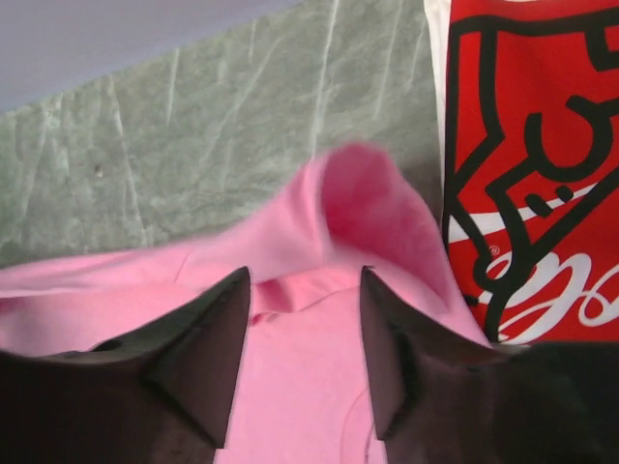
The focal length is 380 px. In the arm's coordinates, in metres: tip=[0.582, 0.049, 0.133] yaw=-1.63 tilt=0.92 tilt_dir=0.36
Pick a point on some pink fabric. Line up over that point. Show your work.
Pink fabric: at (368, 203)
Spot straight below the gripper: (380, 252)
Gap right in the picture ~ -0.006 m
Gap up in the picture ~ 0.030 m
Picture right, in the arm's axes = (cos(yaw), sin(yaw)) = (cos(-1.63), sin(-1.63)) = (-0.059, -0.998)
Picture up, in the arm's axes = (-sin(yaw), cos(yaw)) = (0.998, -0.059)
Move = gap right * picture right + gap up * picture up = -0.006 * (-0.059, -0.998) + 0.030 * (0.998, -0.059) = (0.030, 0.004) m
New position = tip + move = (0.582, 0.049) + (0.030, 0.004) = (0.612, 0.053) m
Distance to move = sqrt(0.030**2 + 0.004**2) = 0.030 m
Already lined up (within 0.02 m)? 0.030 >= 0.02, so no
